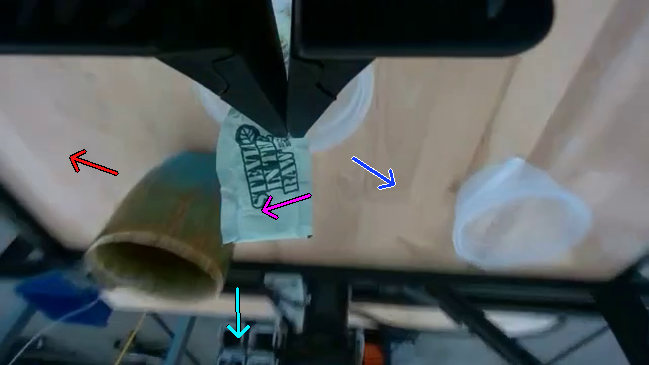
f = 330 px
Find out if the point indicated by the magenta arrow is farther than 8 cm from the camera Yep
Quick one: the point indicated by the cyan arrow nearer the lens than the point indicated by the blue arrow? Nope
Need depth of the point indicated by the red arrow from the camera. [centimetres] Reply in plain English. Maybe 32.4 cm.
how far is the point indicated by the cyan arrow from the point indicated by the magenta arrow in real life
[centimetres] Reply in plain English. 201.3 cm
